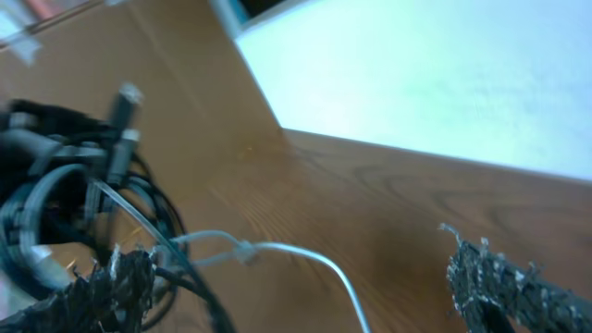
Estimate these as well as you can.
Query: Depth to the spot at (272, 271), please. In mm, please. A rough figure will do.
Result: 547 mm
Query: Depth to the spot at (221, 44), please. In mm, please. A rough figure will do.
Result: 985 mm
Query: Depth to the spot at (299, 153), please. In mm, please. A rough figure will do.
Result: 895 mm
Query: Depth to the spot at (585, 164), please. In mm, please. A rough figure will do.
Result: 405 mm
